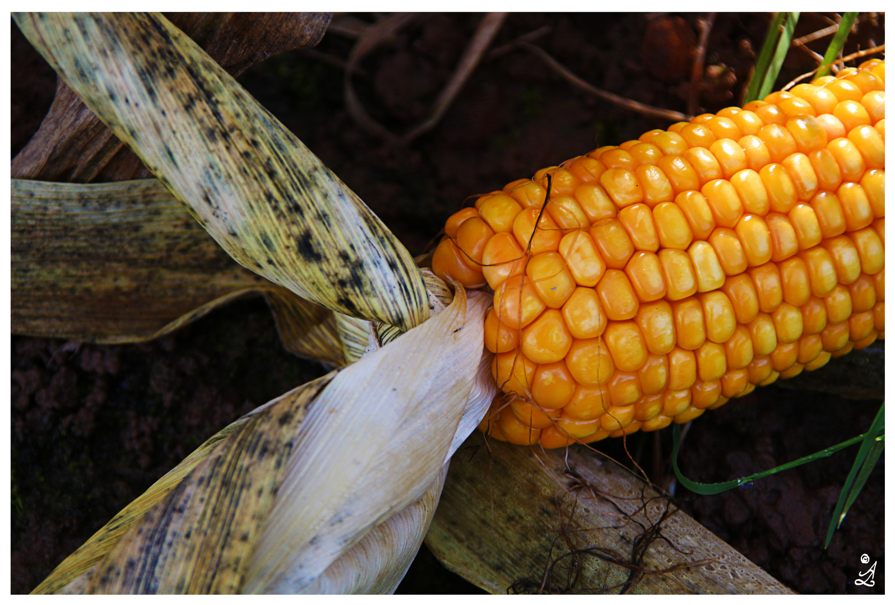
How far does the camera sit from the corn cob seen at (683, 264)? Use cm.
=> Roughly 12.5 cm from the viewpoint.
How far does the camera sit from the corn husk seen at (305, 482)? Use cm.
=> Roughly 11.6 cm from the viewpoint.
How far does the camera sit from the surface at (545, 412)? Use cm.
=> Roughly 13.2 cm from the viewpoint.
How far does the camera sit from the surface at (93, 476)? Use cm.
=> Roughly 16.2 cm from the viewpoint.
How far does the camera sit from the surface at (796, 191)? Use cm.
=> Roughly 13.0 cm from the viewpoint.
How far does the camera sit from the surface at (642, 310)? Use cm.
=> Roughly 12.6 cm from the viewpoint.
